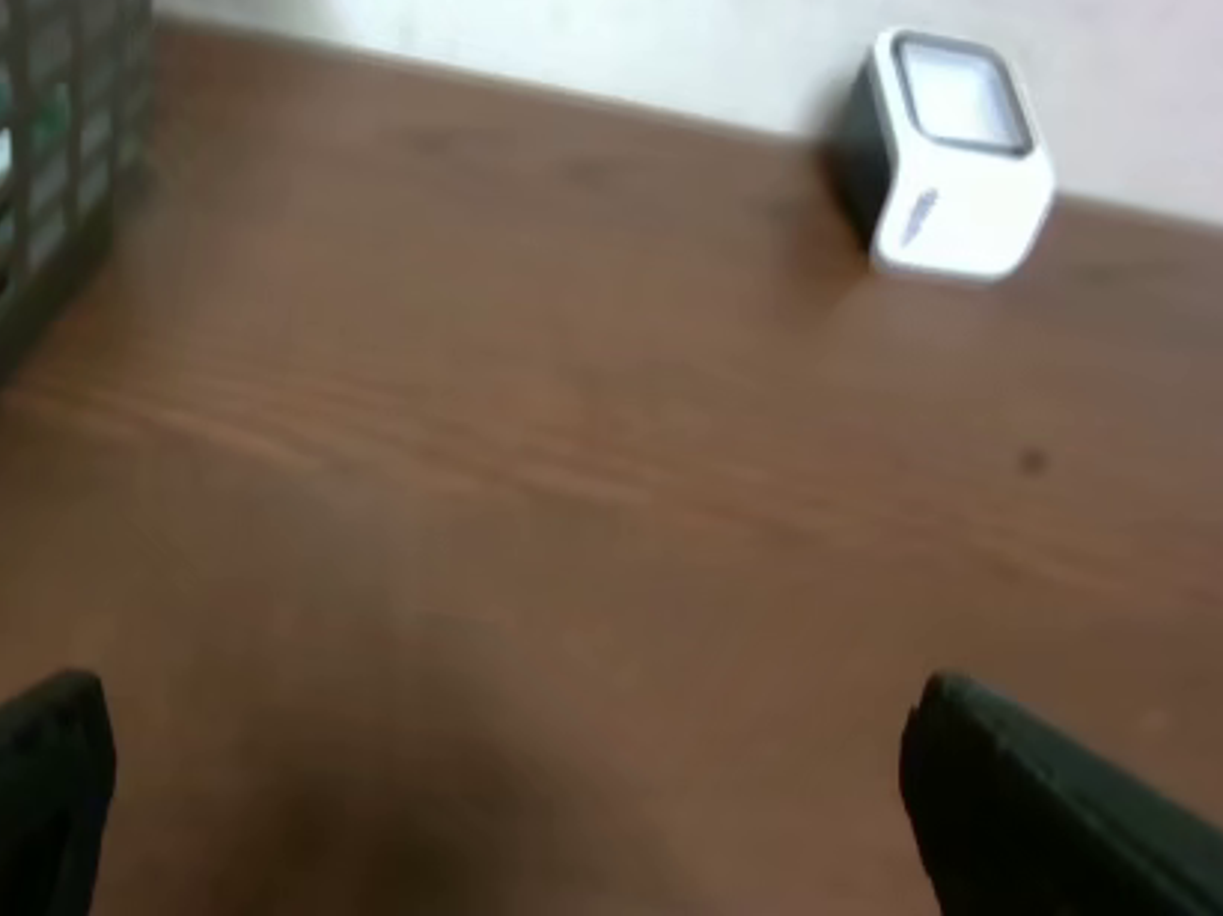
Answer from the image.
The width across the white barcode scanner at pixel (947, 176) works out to 4.8 inches.
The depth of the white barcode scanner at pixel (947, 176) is 18.9 inches.
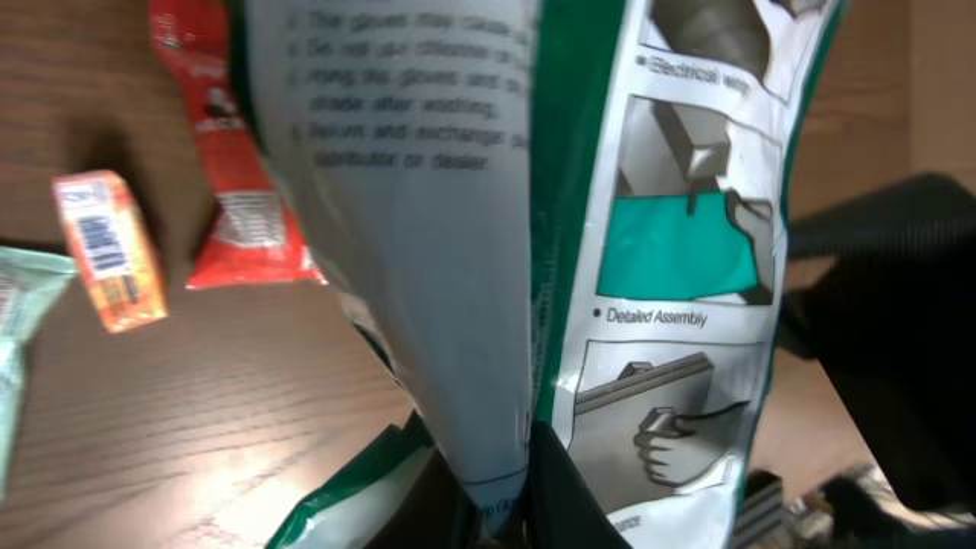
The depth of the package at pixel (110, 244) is 9.1 inches.
